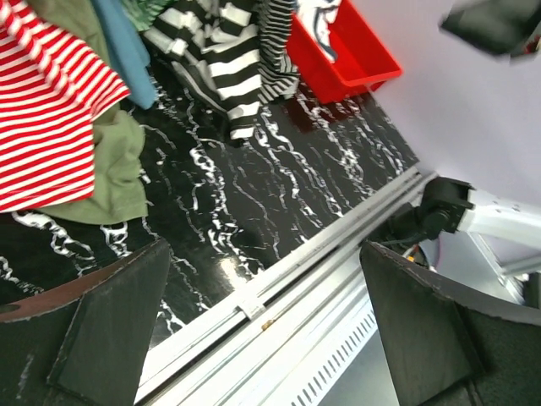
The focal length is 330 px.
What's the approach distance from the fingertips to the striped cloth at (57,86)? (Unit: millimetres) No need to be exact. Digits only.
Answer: 199
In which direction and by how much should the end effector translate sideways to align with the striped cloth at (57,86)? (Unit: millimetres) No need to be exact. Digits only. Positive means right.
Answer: -200
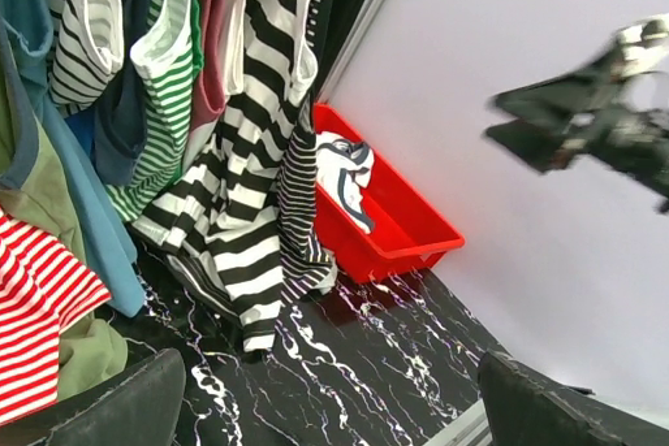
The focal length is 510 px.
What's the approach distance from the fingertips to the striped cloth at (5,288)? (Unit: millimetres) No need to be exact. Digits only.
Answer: 159
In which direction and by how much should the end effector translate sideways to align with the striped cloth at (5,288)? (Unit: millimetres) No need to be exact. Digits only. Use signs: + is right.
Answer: -242
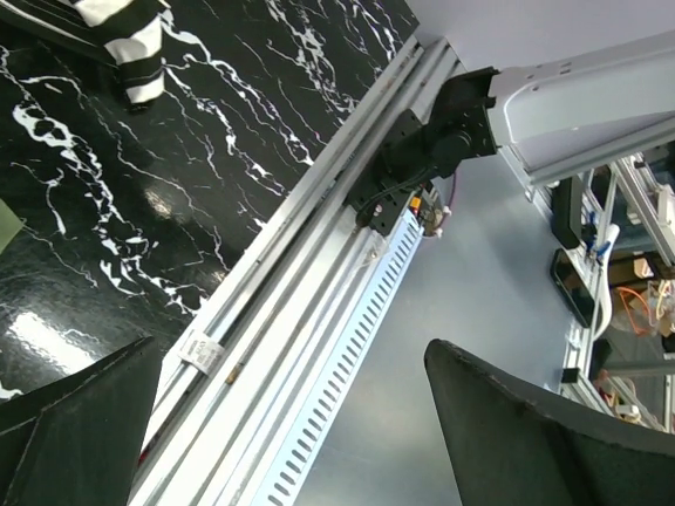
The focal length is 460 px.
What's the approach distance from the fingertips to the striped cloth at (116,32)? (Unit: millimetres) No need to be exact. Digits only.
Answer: 290
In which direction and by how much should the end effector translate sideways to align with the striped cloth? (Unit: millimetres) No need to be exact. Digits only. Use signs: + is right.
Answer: -142
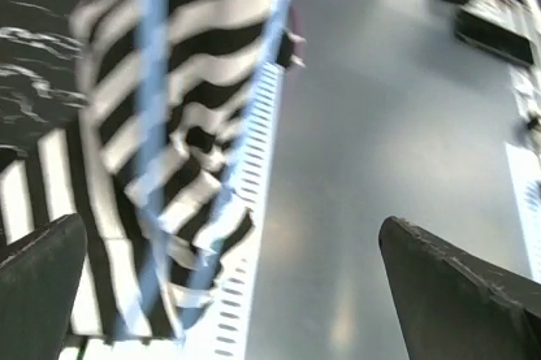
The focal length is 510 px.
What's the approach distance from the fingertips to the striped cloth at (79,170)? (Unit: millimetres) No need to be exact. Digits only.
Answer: 214
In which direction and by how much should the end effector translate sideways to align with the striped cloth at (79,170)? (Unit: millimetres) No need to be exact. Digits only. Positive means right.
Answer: -152
